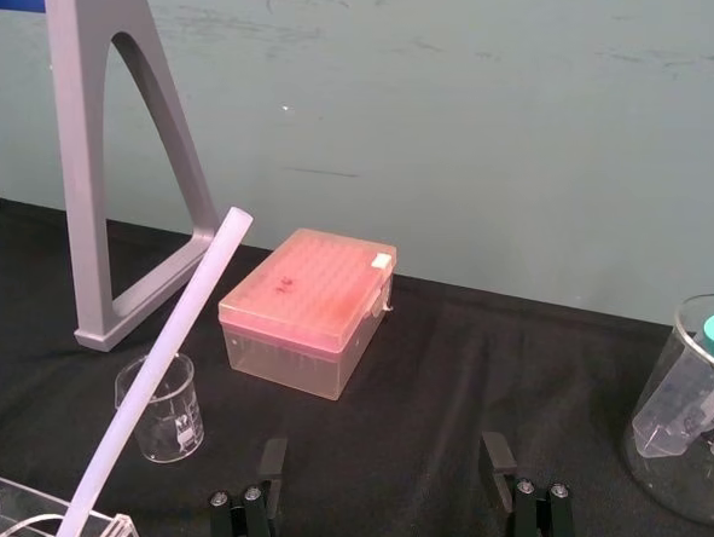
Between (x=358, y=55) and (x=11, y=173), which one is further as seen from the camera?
(x=11, y=173)

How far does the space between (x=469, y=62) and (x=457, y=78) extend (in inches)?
0.87

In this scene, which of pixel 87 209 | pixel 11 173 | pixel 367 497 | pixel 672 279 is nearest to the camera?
pixel 367 497

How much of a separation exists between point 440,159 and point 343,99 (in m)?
0.15

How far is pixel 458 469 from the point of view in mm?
258

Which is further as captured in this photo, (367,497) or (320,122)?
(320,122)

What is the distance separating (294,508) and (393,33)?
1.771 feet

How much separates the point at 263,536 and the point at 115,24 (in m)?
0.29

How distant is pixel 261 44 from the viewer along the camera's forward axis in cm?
63.4

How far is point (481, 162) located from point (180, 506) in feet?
1.76

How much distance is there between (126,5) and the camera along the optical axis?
0.29 metres

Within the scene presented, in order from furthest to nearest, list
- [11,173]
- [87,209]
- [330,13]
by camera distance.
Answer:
[11,173] → [330,13] → [87,209]

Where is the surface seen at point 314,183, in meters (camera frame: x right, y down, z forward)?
(-0.063, -0.127, 0.717)

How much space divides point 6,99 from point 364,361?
0.82m

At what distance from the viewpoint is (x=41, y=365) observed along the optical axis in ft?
1.03

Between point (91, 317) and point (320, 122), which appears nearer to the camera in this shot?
point (91, 317)

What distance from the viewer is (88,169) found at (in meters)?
0.29

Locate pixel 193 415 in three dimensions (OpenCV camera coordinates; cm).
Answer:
(-8.8, 7.9, 25.3)

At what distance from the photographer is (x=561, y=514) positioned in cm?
13.9

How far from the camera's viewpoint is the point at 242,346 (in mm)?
300

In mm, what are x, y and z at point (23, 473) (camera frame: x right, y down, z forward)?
(-177, 109, 247)

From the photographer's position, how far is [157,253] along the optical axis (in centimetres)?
44.9

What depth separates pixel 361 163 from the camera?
2.231 feet
